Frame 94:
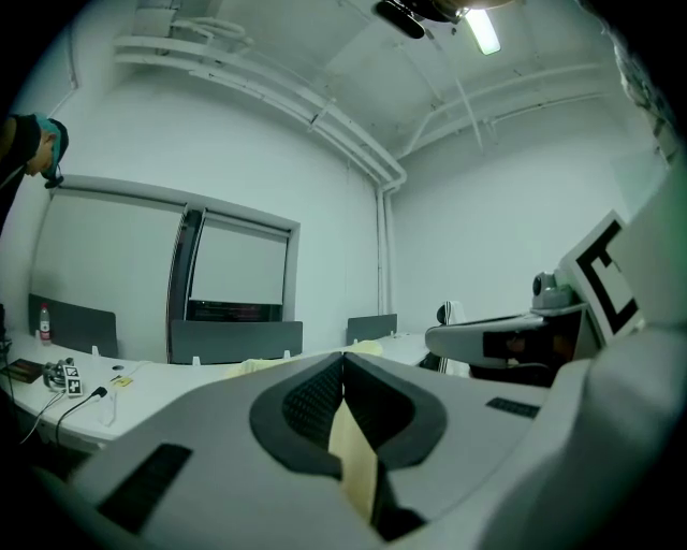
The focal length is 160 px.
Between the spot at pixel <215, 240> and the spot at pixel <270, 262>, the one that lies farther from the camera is the spot at pixel <270, 262>.
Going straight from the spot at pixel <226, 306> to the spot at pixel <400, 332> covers six feet.
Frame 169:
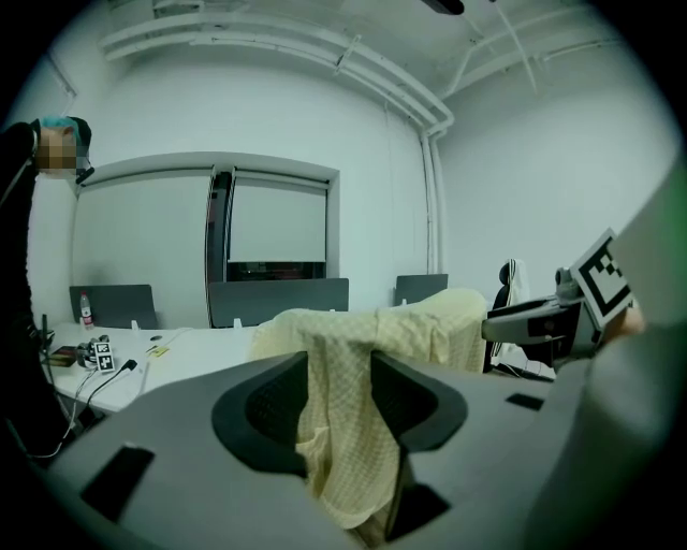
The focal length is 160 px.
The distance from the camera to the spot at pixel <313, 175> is four feet.
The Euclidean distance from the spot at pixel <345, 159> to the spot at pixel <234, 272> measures four feet.
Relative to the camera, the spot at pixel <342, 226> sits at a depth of four feet.
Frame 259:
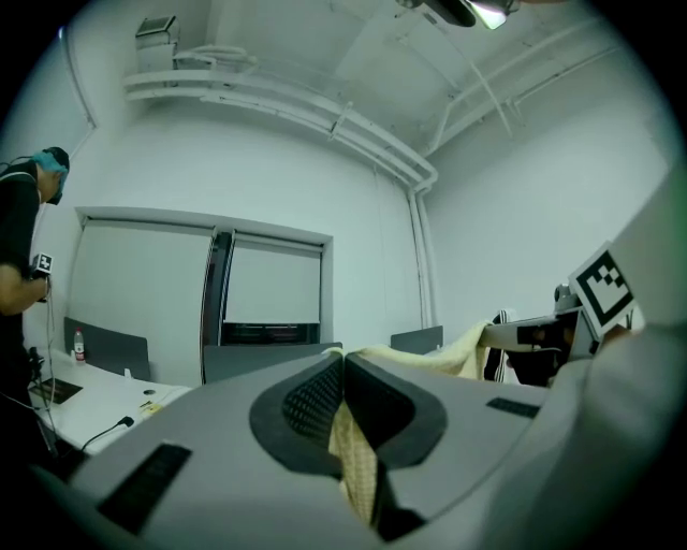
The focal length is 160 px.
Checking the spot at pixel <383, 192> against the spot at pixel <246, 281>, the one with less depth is the spot at pixel <246, 281>.
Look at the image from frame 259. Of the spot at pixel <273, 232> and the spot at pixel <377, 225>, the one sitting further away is the spot at pixel <377, 225>.
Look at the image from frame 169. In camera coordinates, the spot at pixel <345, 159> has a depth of three feet.
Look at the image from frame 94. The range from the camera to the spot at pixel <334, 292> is five feet.
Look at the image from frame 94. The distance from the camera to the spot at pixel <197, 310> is three feet.
